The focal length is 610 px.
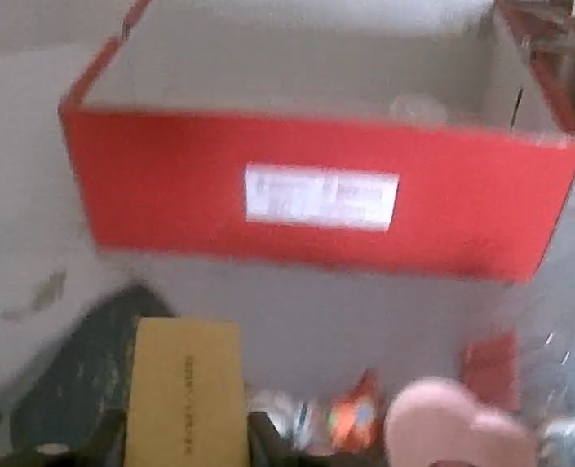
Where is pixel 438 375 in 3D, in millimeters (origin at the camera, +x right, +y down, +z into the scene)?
(78, 70, 296)

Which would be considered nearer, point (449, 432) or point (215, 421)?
point (215, 421)

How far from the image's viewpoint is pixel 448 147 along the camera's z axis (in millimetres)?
280

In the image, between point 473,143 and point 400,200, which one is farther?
point 400,200

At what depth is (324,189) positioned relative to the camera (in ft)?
1.01

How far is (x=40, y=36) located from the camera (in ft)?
3.83

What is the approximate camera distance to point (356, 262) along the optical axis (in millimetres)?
345

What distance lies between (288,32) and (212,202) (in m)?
0.20

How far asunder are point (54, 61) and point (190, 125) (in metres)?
0.35

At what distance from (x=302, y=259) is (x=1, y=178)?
23.7cm

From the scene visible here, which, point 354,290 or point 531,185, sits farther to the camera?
point 354,290

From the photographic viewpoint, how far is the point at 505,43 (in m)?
0.40

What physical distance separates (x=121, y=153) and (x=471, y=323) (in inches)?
8.12

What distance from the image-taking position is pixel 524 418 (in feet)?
0.84

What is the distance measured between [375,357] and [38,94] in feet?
1.27

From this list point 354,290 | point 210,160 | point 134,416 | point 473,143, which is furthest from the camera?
point 354,290

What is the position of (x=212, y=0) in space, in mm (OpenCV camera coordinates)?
(-52, -179, 441)

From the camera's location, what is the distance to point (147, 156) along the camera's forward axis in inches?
11.88

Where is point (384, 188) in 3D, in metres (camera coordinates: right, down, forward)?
(0.049, -0.023, 0.303)

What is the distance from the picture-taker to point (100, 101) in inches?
13.10

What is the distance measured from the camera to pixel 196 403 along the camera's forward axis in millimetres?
139

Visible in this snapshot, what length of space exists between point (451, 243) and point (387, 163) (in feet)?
0.22

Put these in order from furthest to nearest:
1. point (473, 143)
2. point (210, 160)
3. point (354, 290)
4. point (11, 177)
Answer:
point (11, 177)
point (354, 290)
point (210, 160)
point (473, 143)
